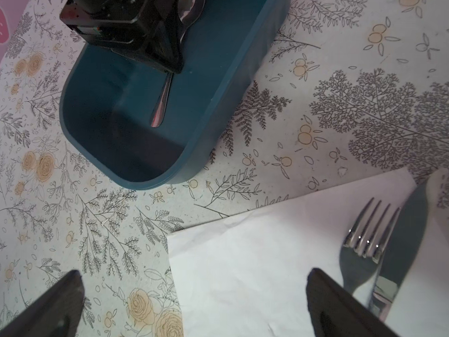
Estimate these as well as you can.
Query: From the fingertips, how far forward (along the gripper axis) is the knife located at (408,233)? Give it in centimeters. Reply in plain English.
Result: The approach depth from the fingertips to the knife located at (408,233) is about 5.2 centimeters.
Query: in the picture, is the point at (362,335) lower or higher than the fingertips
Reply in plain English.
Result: The point at (362,335) is lower in the picture.
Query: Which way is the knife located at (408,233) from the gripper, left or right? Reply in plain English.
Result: The knife located at (408,233) lies to the gripper's right.
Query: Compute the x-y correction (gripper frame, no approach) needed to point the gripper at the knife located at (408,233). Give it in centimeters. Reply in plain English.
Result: The in-plane displacement from the gripper axis to the knife located at (408,233) amounts to 14.6 centimeters to the right and 2.7 centimeters down.
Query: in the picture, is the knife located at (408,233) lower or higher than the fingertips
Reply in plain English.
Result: The knife located at (408,233) is higher in the picture.
